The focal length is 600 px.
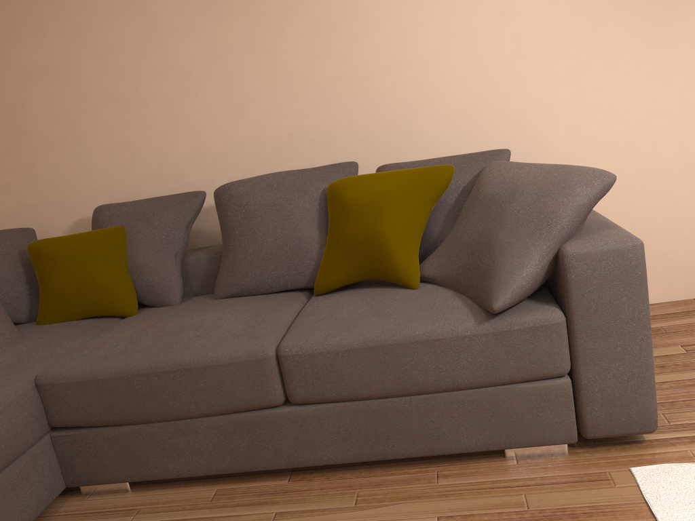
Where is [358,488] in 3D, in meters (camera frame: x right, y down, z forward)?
(0.04, 0.83, 2.18)

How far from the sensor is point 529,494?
6.48ft

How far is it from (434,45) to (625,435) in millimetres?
2153

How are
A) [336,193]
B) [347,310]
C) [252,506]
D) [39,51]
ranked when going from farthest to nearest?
[39,51] > [336,193] > [347,310] > [252,506]

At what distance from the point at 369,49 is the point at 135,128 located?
4.76ft

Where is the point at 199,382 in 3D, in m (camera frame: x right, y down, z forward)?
(-0.55, 0.45, 2.25)

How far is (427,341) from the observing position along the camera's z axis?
209 cm

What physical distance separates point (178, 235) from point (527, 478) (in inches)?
81.5

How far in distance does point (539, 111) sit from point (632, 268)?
1.53m

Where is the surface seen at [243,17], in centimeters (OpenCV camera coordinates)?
(-57, -134, 332)

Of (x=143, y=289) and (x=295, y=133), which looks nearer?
(x=143, y=289)

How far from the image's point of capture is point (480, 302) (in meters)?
2.14

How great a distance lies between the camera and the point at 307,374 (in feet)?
7.17

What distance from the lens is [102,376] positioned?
2.30 m

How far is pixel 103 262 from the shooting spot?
3.07 meters

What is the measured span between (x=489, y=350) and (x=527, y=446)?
15.4 inches

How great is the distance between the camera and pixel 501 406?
2117 millimetres

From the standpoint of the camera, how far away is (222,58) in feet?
11.1

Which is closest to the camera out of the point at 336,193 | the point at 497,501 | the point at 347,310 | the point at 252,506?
the point at 497,501

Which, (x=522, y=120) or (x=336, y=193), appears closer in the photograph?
(x=336, y=193)

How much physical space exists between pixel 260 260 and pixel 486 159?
1.14 m

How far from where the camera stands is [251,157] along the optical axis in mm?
3507

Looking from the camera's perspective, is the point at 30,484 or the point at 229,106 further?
the point at 229,106
